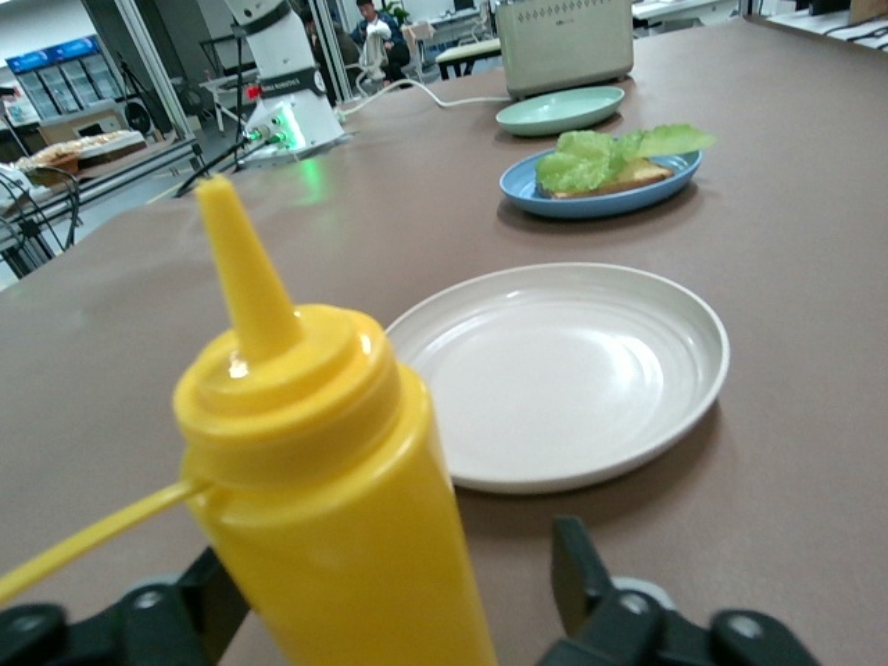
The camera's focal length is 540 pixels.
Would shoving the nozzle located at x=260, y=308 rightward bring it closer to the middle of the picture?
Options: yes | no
yes
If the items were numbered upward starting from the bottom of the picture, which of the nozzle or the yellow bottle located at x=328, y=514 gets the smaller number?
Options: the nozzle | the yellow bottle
the yellow bottle
